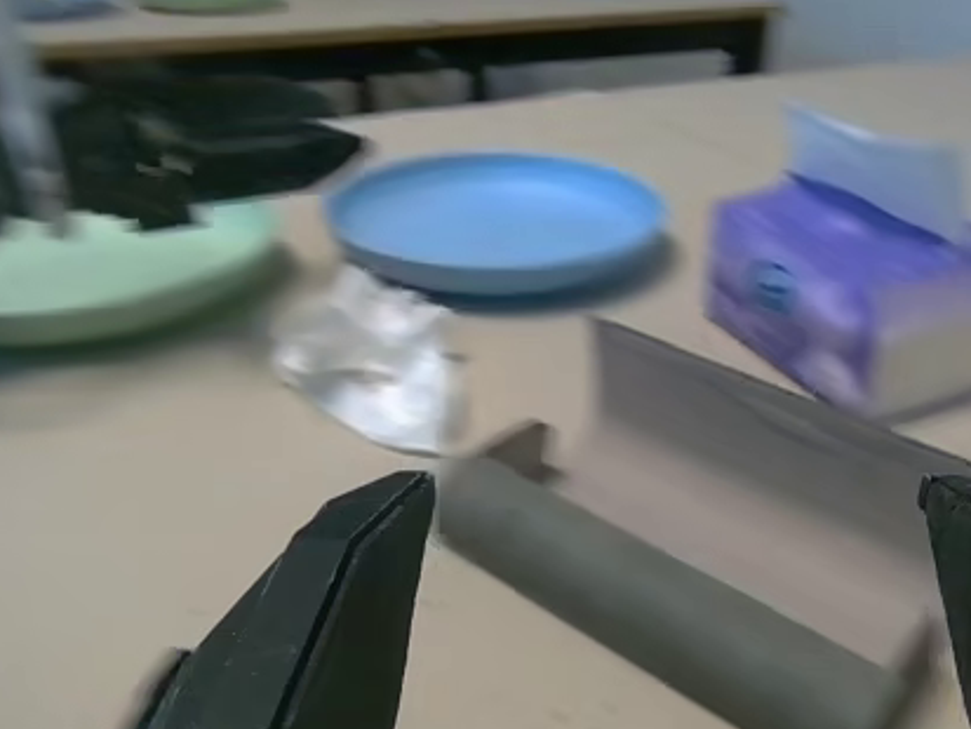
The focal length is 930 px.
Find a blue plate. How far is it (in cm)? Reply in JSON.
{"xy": [452, 222], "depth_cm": 53.4}
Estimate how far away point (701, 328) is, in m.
0.44
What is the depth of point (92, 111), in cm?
34.5
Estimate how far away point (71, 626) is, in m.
0.26
